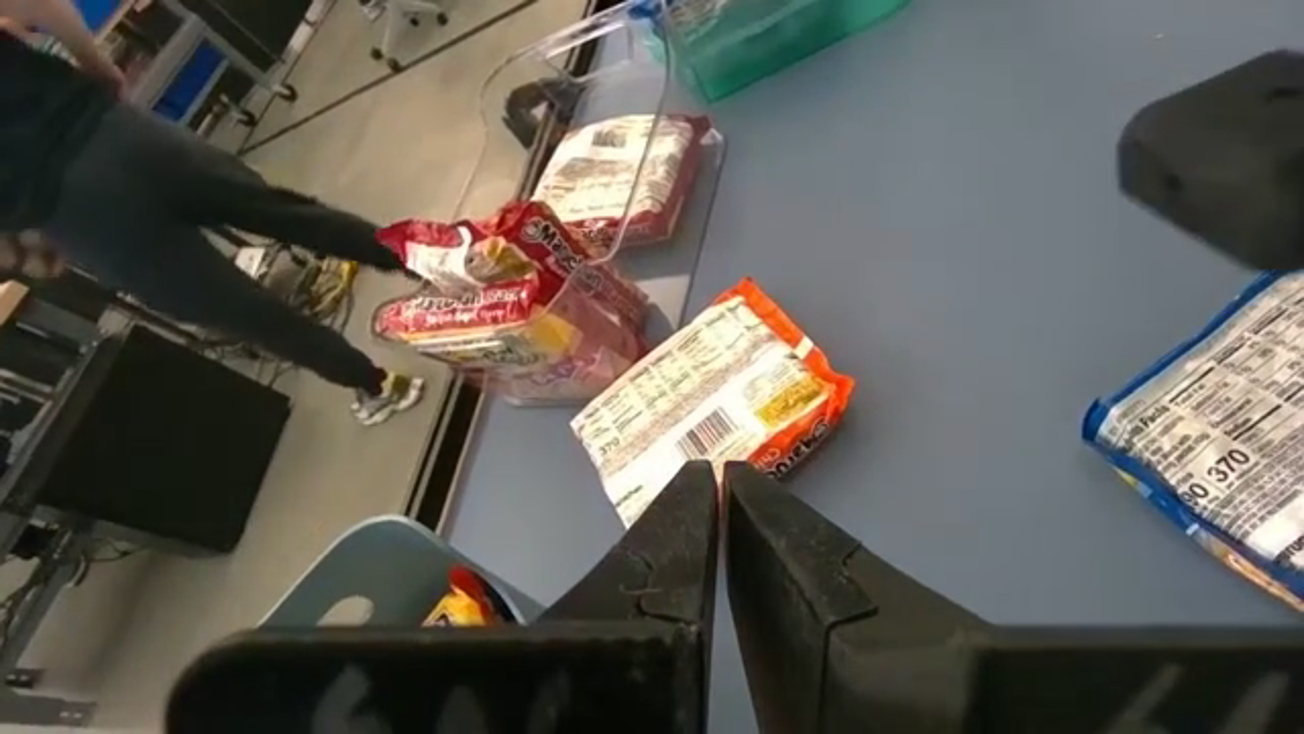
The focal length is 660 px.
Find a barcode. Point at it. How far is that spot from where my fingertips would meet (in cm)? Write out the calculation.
Where the fingertips would meet: at (718, 488), depth ≈ 11.0 cm
Barcode: at (714, 431), depth ≈ 32.0 cm
Forward = object depth − fingertip depth = 32.0 − 11.0 = 21.0 cm
Right of the fingertips ≈ 1.7 cm
Down from the fingertips ≈ 0.9 cm
Distance = √(forward² + right² + down²) = √(21.0² + 1.7² + 0.9²) = 21.1 cm
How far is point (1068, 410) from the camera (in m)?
0.272
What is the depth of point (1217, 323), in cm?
23.3
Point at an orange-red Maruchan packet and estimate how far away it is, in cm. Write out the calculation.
Location: (736, 396)
Opposite edges: (611, 499), (809, 339)
Apparent size = √((809 − 611)² + (499 − 339)²) = 255 px
True size ≈ 12.7 cm
Distance from the camera = focal length × true size / apparent size = 660 × 12.7 / 255 = 32.9 cm
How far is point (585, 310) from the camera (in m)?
0.353
